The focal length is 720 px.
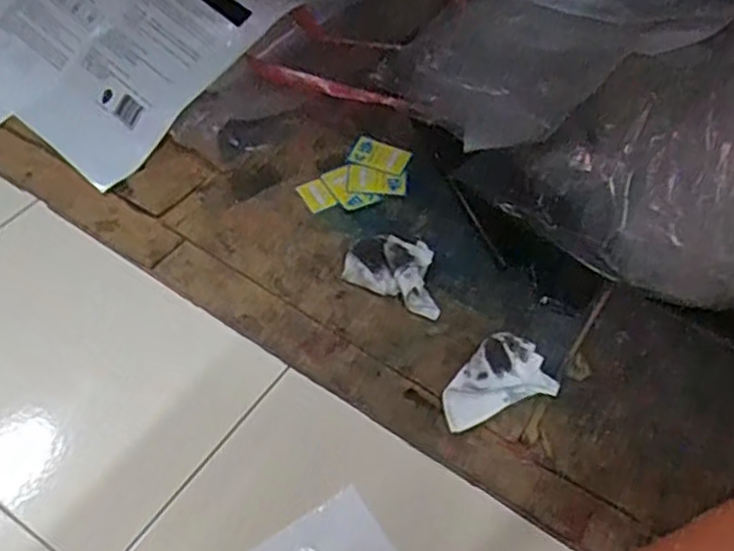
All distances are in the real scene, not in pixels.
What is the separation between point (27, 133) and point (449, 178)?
1.428 feet

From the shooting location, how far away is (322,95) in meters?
0.805

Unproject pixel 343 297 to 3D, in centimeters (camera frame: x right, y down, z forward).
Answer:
(-2.1, 1.9, 65.3)

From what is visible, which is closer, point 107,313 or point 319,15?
point 107,313

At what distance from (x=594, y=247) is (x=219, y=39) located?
44.1 cm

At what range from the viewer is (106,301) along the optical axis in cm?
66.3

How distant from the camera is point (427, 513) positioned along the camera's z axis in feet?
1.794

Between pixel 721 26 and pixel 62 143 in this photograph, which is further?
pixel 62 143

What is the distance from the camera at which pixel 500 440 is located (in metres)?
0.583

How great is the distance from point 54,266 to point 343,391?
0.988 feet

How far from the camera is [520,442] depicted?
0.583 metres

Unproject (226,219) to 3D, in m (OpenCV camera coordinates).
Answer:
(-0.136, -0.054, 0.711)

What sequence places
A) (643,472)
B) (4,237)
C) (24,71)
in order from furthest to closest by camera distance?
(24,71)
(4,237)
(643,472)

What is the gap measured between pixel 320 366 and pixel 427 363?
9.1 cm

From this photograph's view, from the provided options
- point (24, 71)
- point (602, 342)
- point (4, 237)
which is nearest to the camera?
point (602, 342)

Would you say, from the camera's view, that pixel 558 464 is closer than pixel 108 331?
Yes

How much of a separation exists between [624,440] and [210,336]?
36.1 centimetres

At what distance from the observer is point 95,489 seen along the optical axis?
551 millimetres

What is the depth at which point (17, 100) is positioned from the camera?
2.574 feet

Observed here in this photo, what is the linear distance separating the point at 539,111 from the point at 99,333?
0.447m

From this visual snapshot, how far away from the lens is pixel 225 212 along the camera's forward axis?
716mm

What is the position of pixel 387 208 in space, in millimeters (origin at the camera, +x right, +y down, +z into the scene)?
(20, -66, 719)

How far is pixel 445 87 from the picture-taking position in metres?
0.760
